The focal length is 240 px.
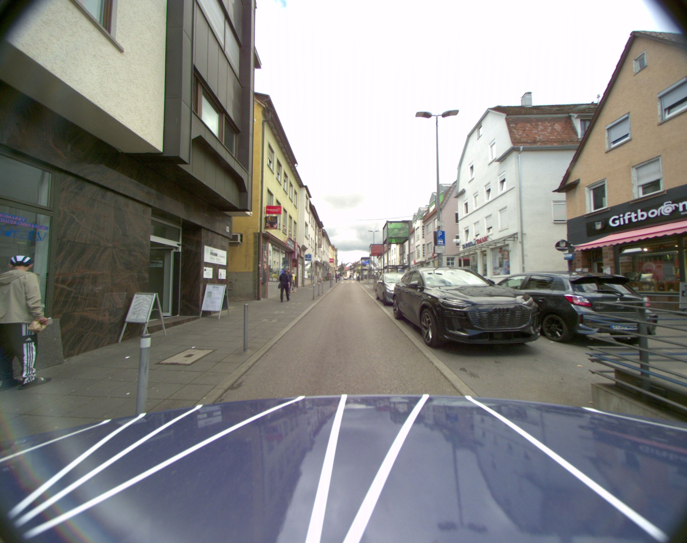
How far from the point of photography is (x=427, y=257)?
38.0 meters

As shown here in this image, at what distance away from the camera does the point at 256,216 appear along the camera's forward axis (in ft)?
41.3

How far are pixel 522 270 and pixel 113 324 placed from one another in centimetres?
2134

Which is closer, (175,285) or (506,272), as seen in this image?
(175,285)

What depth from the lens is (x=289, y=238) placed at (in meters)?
17.5

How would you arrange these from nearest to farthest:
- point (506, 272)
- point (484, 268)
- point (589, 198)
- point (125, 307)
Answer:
point (125, 307), point (589, 198), point (506, 272), point (484, 268)

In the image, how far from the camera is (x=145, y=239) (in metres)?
5.62

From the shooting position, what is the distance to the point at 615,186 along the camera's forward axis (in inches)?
437

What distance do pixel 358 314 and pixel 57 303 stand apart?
792 centimetres

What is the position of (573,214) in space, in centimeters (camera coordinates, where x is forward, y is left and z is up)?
(1323, -1252, 328)

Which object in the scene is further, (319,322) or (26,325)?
(319,322)

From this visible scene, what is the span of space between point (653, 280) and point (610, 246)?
296 centimetres

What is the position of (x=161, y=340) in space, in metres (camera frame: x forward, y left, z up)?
(5.70, 4.34, -1.56)

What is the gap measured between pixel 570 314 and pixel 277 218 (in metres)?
15.0

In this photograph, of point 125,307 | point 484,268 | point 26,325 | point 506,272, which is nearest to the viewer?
point 26,325

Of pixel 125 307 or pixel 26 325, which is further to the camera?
pixel 125 307

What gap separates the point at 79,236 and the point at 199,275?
3481mm

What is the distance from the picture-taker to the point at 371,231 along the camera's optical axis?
38.8 m

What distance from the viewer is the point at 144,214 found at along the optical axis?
5573 mm

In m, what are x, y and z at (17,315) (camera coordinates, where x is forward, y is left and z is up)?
(2.98, 4.05, -0.52)

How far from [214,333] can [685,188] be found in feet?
55.0

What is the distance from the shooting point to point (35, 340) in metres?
3.11

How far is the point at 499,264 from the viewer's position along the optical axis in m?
20.0
